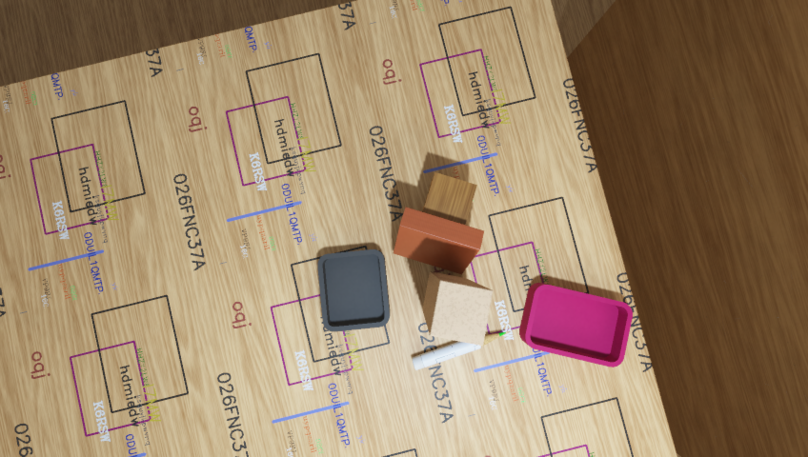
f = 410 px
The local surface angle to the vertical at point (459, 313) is 90°.
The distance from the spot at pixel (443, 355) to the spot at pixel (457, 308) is 0.18 meters.
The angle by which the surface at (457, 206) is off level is 0°.
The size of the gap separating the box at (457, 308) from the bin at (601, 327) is 0.09 meters.
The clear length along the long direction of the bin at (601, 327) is 0.13 meters.
